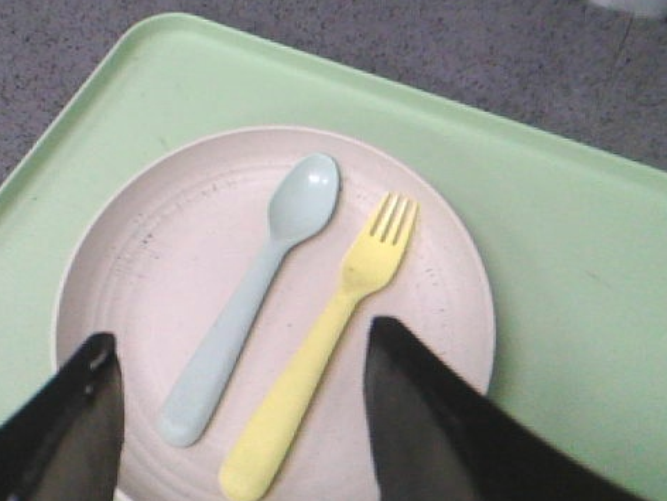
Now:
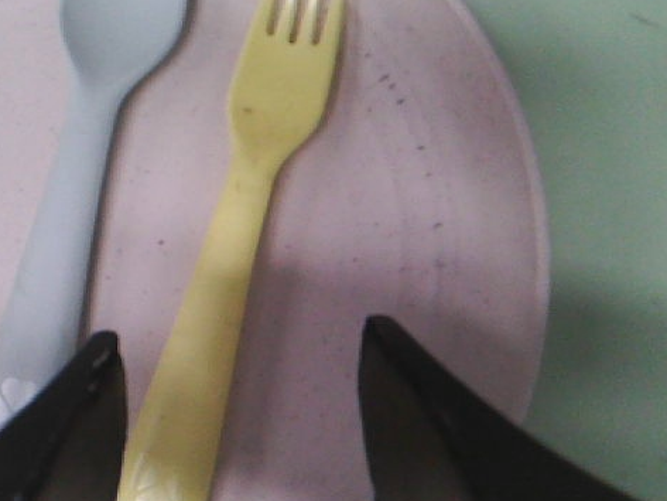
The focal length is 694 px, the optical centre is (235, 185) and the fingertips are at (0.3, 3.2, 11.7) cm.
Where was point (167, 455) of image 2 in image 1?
[266, 430]
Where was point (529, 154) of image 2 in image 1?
[490, 315]
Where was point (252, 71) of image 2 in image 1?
[358, 250]
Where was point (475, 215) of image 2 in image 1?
[463, 348]
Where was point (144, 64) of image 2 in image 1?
[303, 235]
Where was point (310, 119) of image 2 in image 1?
[383, 280]
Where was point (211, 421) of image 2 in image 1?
[293, 418]
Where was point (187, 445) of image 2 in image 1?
[277, 428]
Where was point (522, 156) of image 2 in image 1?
[487, 316]
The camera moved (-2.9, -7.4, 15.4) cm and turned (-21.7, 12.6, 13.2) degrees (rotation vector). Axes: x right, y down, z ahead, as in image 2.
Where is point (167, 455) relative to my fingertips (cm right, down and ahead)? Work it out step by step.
In image 1: (266, 430)
Lens distortion: small
With the camera's turn undone = (266, 430) rotated by (21.7, -12.6, -13.2) degrees = (137, 164)
Disparity in y = 164 - 455 = -291 px
Pixels from centre = 164 - 185 = -21 px
Depth = (focal length * move down - pixels from centre * move ahead) / disparity = (694 * (-7.4) - (-21) * 15.4) / (-291) = (-5135.6 - (-323.4)) / (-291) = -4812.2 / (-291) = 16.5 cm
Right of the camera = (x - centre x) * depth / focal length = (167 - 235) * 16.5 / 694 = -1.6 cm
Down from the camera = (y - centre y) * depth / focal length = (455 - 185) * 16.5 / 694 = 6.4 cm
From the fingertips = (right, down, depth) - fingertips = (-1.6, 6.4, 16.5) - (0.3, 3.2, 11.7) = (-1.9, 3.2, 4.8) cm
If I closed now, would that point be between the fingertips? no
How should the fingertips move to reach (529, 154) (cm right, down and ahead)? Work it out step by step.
In image 1: (490, 315)
Lens distortion: small
With the camera's turn undone = (490, 315) rotated by (21.7, -12.6, -13.2) degrees = (321, 8)
Disparity in x = 321 - 529 = -208 px
Pixels from centre = 321 - 235 = 86 px
Depth = (focal length * move right - pixels from centre * move ahead) / disparity = (694 * (-2.9) - 86 * 15.4) / (-208) = (-2012.6 - 1324.4) / (-208) = -3337 / (-208) = 16.0 cm
Right of the camera = (x - centre x) * depth / focal length = (529 - 235) * 16.0 / 694 = 6.8 cm
Down from the camera = (y - centre y) * depth / focal length = (154 - 185) * 16.0 / 694 = -0.7 cm
From the fingertips = (right, down, depth) - fingertips = (6.8, -0.7, 16.0) - (0.3, 3.2, 11.7) = (6.5, -3.9, 4.3) cm
If I closed now, would that point be between the fingertips? no
